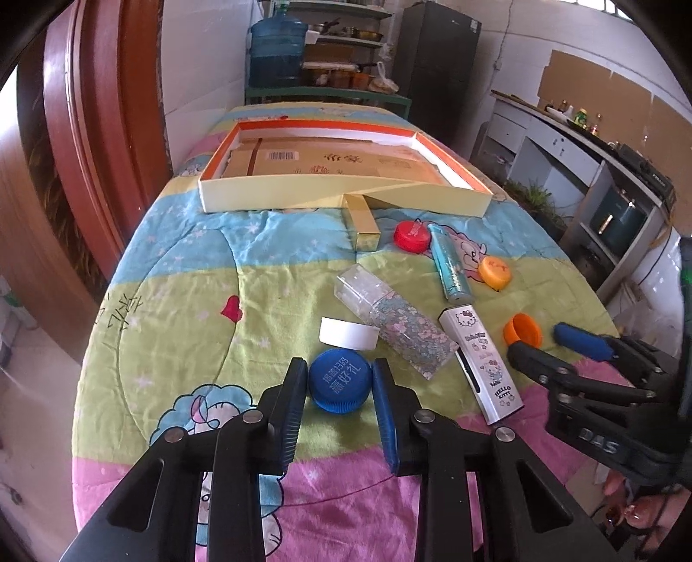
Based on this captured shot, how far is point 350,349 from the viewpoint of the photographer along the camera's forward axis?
12.6 cm

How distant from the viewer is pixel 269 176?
0.199 m

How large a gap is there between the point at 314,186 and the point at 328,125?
23.1 centimetres

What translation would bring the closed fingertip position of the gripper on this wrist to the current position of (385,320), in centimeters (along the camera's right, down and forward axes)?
(2.4, -2.2, 1.2)

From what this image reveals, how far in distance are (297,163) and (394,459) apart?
1.003 feet

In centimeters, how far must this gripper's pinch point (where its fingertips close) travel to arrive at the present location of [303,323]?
3.6

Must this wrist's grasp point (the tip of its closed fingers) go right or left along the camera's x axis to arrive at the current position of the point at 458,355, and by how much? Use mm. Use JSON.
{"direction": "right", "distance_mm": 70}

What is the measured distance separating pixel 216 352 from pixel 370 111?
784 mm

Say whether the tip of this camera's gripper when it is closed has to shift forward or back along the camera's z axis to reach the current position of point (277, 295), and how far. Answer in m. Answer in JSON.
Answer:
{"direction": "forward", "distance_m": 0.032}

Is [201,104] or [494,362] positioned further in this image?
[201,104]

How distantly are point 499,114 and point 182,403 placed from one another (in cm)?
184.3

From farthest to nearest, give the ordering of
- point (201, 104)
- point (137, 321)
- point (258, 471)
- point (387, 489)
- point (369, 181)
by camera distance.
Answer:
point (201, 104)
point (369, 181)
point (137, 321)
point (387, 489)
point (258, 471)

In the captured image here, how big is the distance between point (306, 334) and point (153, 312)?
0.102 m

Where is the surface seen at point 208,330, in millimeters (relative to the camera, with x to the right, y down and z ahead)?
(-77, 20, 140)

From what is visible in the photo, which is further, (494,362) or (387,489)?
(494,362)

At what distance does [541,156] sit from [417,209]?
61.33 inches

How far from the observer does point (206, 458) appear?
62mm

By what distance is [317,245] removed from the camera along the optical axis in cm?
19.7

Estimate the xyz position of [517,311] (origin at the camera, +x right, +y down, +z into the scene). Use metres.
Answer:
(0.141, 0.012, 0.179)

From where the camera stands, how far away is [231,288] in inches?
6.38

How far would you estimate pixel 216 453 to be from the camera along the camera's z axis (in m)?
0.058

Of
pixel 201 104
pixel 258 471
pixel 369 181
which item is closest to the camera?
pixel 258 471

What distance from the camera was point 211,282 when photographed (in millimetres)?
162

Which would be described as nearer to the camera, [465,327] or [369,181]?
[465,327]

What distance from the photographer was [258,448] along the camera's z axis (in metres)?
0.067

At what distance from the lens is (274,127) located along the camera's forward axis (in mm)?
349

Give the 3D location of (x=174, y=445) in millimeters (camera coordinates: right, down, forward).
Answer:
(-50, 45, 59)
